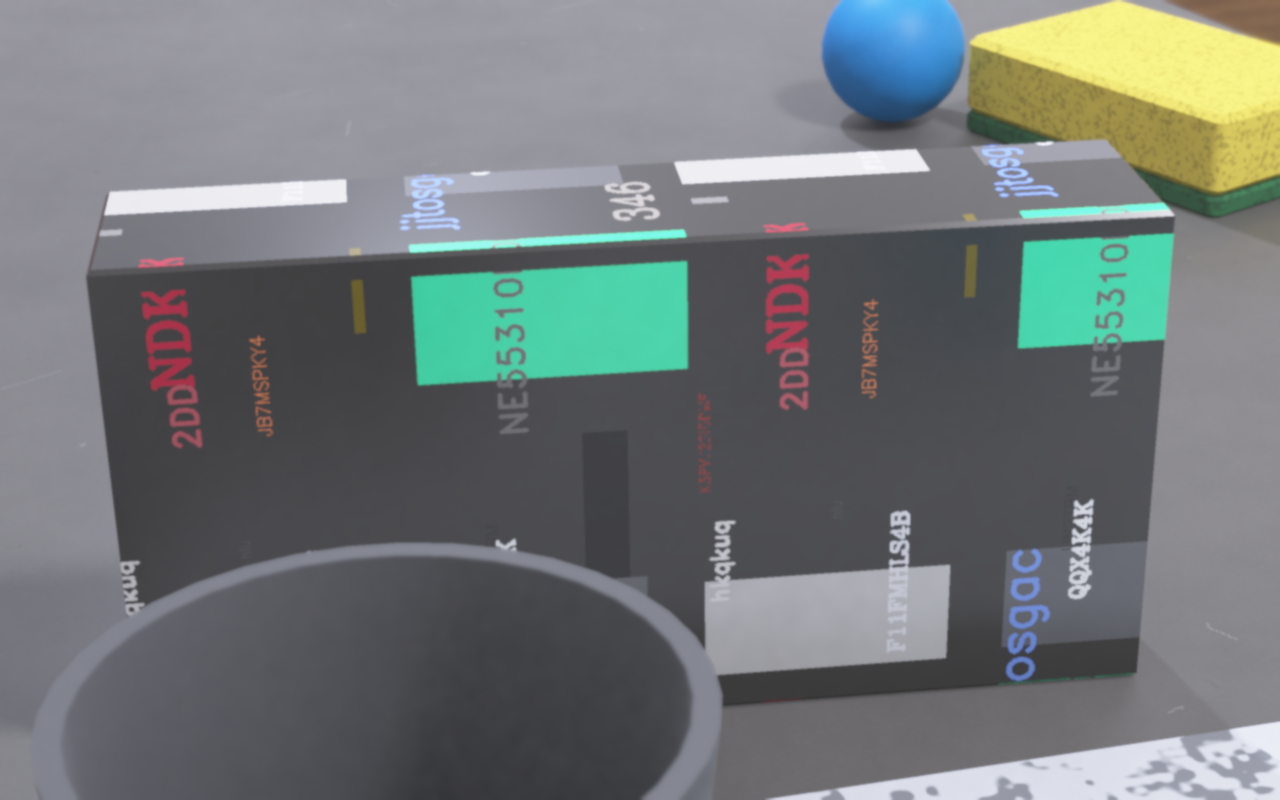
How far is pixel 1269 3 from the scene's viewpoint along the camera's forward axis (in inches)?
147.39

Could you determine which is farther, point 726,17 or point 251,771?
point 726,17

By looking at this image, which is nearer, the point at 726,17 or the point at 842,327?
the point at 842,327

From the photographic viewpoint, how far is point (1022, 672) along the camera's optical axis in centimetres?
43.4

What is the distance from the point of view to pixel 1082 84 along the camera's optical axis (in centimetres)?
67.3

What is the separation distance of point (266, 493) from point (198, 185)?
300 mm

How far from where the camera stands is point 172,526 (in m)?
0.402

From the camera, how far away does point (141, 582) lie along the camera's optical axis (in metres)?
0.406

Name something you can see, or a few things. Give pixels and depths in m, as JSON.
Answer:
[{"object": "box", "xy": [672, 395], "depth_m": 0.402}, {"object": "ball", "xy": [893, 56], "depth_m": 0.700}]

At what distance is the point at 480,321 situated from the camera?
39.3 centimetres

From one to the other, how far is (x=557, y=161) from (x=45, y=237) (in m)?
0.147

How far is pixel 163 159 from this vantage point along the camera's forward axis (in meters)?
0.705

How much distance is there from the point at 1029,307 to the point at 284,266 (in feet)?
0.406

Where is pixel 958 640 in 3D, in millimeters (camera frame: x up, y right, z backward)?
(-43, 57, -429)

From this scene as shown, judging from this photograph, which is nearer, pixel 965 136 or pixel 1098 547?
pixel 1098 547

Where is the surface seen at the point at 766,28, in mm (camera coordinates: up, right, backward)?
(127, 43, -820)

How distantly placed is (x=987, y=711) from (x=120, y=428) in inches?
6.25

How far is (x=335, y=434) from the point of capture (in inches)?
15.68
